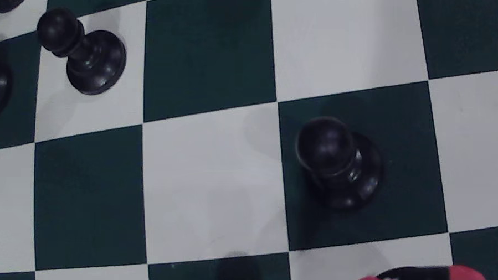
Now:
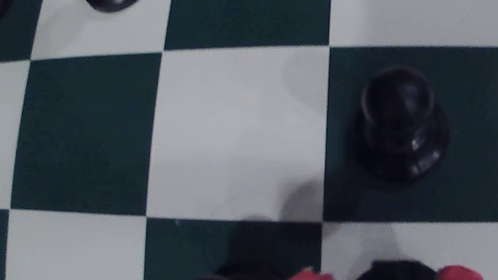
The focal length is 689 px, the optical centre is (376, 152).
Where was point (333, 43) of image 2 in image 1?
[280, 98]
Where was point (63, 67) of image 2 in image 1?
[63, 146]
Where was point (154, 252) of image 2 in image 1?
out of view
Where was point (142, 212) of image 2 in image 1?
[143, 261]
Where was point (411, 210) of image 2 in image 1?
[360, 232]
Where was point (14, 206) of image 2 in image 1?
[38, 267]
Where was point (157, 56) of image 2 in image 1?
[138, 128]
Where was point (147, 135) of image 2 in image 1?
[139, 196]
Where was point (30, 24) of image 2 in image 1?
[30, 111]
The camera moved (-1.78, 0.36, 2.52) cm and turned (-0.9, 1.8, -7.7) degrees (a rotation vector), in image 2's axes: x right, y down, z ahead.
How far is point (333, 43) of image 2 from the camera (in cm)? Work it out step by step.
Match in image 1: (280, 98)
Lens distortion: small
Without the rotation = (280, 98) rotated by (0.9, -1.8, 7.7) degrees = (267, 73)
Disparity in x = 267 − 333 = -66 px
Pixels from centre = 267 − 376 = -109 px
Depth = (focal length × move right − pixels from centre × move ahead) / disparity = (689 × (-1.78) − (-109) × 2.52) / (-66) = (-1226.42 − (-274.68)) / (-66) = -951.74 / (-66) = 14.4 cm
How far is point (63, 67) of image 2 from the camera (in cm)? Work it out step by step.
Match in image 1: (63, 146)
Lens distortion: too large to triangulate
Depth ≈ 14.6 cm
